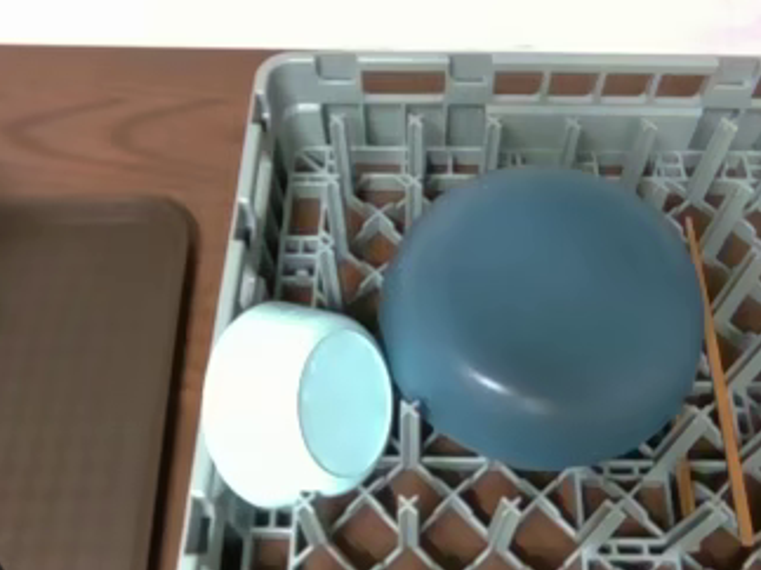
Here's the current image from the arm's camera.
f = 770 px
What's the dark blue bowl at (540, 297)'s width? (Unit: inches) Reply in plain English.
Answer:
I'd put it at 7.2 in.
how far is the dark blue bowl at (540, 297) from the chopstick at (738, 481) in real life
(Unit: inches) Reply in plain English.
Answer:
Best guess: 6.7 in.
